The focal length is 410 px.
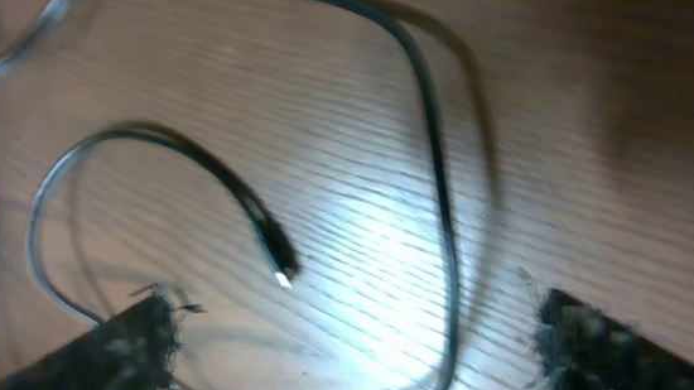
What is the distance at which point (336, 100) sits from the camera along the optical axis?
164mm

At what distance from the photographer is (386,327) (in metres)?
0.180

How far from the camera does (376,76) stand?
154 mm

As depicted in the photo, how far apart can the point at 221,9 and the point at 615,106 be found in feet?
0.511

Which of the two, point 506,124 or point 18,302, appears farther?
point 18,302

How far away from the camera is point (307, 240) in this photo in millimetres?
186

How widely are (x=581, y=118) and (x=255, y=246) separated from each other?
14.6cm

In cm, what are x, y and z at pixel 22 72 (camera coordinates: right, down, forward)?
(-19.4, -7.3, 23.9)

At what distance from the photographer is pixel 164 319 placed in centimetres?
9.5

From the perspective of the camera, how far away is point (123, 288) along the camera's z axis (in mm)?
248

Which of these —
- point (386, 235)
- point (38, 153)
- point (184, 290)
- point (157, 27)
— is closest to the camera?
point (386, 235)

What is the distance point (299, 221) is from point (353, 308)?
4.6 cm

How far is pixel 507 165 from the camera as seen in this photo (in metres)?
0.144

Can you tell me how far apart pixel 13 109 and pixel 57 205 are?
0.215 feet

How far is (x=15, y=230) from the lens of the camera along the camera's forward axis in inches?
11.09

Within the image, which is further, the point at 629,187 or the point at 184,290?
the point at 184,290

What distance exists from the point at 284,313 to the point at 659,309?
0.494 feet

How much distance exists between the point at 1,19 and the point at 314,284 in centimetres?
24.1

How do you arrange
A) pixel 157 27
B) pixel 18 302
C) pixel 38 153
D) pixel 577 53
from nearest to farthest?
pixel 577 53, pixel 157 27, pixel 38 153, pixel 18 302

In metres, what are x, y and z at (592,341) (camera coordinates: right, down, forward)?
(0.043, 0.026, 0.073)

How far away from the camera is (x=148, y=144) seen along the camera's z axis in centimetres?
21.1

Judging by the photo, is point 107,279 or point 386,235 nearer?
point 386,235

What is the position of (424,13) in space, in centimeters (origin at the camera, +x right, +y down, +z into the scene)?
(2.7, -6.4, 14.2)
